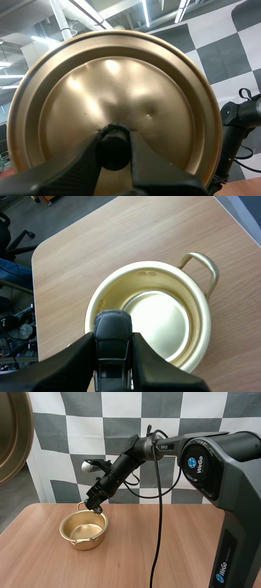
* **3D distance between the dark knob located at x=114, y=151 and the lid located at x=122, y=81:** 65mm
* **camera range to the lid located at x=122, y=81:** 147mm
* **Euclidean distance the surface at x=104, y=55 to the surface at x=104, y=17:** 4357mm
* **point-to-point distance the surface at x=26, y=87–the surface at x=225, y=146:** 399mm
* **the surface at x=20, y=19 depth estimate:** 2592mm
